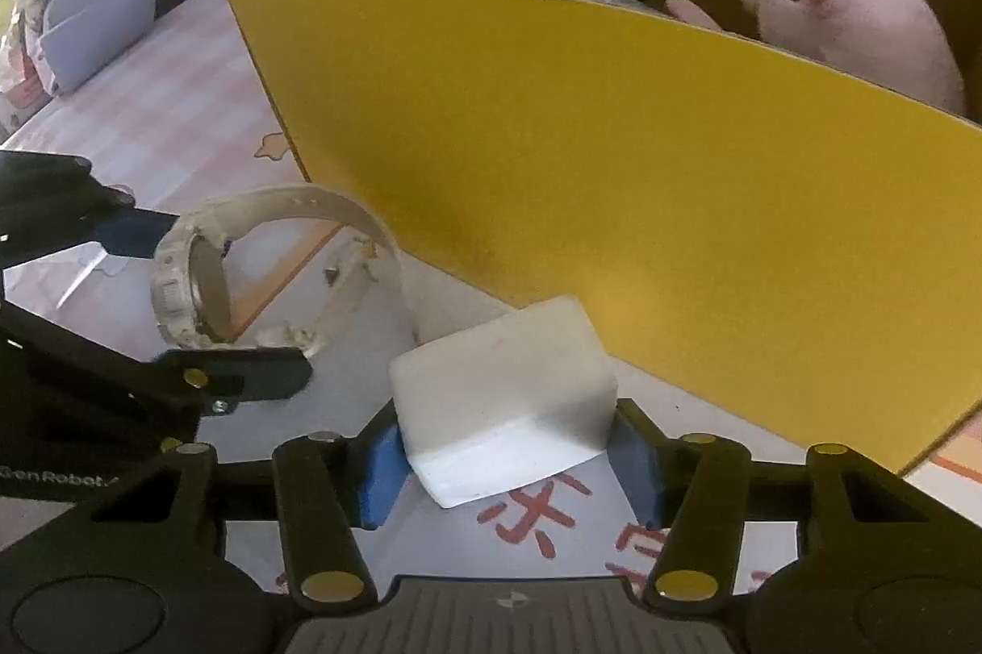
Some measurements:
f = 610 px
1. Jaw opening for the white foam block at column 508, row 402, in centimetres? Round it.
Something like 5 centimetres.
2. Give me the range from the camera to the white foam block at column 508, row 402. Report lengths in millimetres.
The depth is 121 millimetres.
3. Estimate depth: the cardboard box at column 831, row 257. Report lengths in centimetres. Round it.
Roughly 10 centimetres from the viewpoint.
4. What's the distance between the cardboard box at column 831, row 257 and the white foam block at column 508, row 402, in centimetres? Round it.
Around 7 centimetres.
